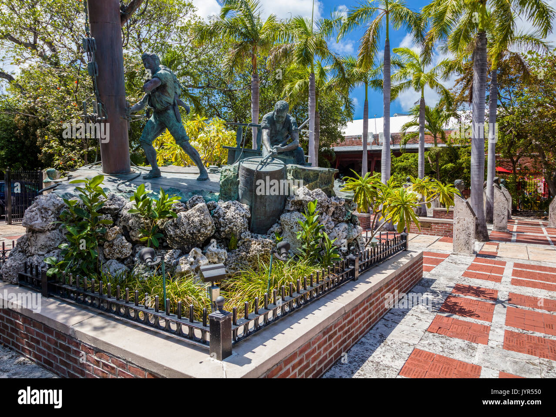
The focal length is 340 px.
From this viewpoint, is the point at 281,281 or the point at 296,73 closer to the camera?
the point at 281,281

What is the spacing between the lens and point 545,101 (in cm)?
1720

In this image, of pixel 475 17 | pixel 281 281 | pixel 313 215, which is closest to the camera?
pixel 281 281

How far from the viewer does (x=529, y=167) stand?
2356 centimetres

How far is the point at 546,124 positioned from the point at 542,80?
92.6 inches

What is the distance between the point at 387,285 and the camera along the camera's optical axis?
17.4ft

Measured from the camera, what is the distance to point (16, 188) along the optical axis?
1352 centimetres

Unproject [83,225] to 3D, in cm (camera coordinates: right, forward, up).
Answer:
(-237, 422, -21)

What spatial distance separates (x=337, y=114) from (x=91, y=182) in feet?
70.5

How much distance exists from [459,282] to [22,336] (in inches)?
284

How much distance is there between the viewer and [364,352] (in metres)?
4.07

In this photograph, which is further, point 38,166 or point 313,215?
point 38,166

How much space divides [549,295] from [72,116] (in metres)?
15.4

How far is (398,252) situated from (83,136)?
12.6 metres

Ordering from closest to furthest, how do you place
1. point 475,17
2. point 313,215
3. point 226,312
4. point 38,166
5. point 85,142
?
point 226,312 → point 313,215 → point 475,17 → point 85,142 → point 38,166

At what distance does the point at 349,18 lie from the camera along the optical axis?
516 inches

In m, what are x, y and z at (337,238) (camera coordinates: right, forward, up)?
(0.99, 5.76, -0.51)

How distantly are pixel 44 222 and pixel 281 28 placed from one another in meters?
12.2

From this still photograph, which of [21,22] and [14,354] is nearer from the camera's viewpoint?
[14,354]

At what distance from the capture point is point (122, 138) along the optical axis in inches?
258

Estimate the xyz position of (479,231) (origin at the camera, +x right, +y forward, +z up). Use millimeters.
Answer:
(6829, 11680, -794)

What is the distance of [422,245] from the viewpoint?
1082 cm

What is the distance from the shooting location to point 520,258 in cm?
909
